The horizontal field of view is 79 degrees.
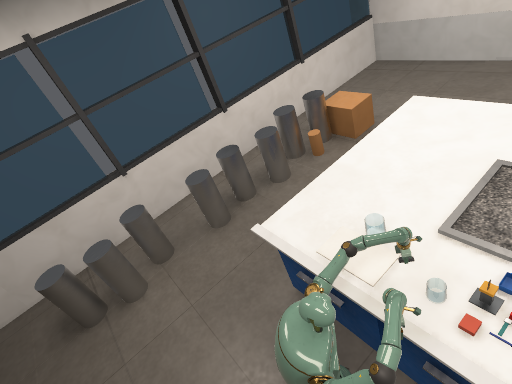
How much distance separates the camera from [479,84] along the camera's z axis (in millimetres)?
4726

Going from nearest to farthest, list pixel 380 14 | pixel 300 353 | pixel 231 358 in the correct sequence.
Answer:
pixel 300 353
pixel 231 358
pixel 380 14

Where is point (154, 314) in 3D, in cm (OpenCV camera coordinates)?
(-109.3, 131.9, 331.4)

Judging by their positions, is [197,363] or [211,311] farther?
[211,311]

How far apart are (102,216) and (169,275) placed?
4.545 feet

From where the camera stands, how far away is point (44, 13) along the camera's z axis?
10.579 ft

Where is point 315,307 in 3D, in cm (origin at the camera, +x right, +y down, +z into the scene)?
(25.7, 49.8, 132.8)

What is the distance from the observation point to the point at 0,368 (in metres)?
3.423

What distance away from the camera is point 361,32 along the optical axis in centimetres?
620.6

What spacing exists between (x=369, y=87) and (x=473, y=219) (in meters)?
4.544

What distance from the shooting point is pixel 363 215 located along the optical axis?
7.435 ft

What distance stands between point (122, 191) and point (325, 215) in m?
3.085

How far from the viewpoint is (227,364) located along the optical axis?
8.677 ft

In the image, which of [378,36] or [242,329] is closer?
[242,329]

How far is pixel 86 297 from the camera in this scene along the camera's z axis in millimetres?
3336

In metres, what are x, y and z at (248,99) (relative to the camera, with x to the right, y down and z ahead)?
(-0.124, -1.528, 5.085)

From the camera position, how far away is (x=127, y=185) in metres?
4.324

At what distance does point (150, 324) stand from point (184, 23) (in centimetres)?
378.0

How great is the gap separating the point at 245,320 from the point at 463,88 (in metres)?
4.747

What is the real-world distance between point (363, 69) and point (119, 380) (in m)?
6.780

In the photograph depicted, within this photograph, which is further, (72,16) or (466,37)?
(466,37)

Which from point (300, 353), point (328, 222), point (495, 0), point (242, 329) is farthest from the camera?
point (495, 0)

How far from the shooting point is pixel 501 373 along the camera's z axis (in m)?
1.329
